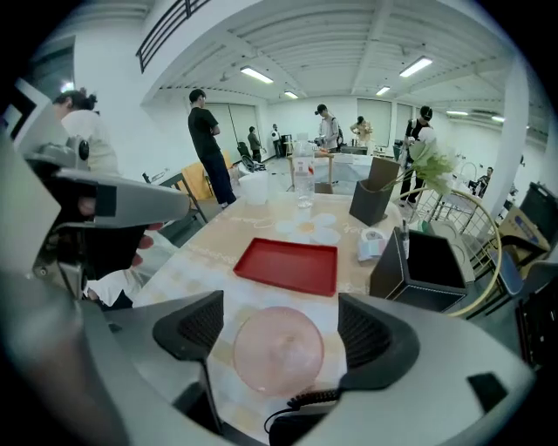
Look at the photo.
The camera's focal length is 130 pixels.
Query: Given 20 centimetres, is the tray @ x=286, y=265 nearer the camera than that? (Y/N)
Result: N
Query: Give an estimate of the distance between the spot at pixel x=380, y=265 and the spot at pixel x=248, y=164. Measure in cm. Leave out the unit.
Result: 378.7
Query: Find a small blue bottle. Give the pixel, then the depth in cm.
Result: not in view
